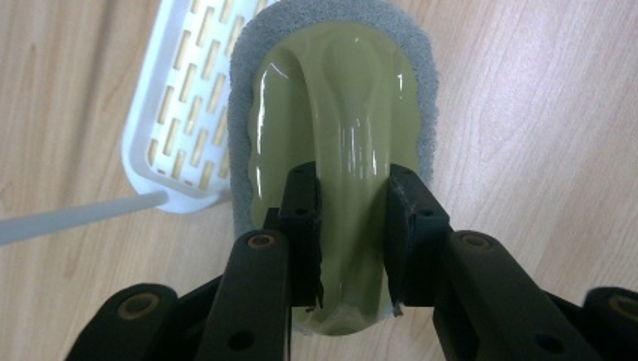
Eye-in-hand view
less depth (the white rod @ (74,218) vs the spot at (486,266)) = The spot at (486,266).
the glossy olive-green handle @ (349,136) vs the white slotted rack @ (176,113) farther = The white slotted rack.
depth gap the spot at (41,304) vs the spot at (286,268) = 16 cm.
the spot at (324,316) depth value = 10 cm.
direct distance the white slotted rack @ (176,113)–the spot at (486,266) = 17 cm.
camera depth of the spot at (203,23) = 18 cm.
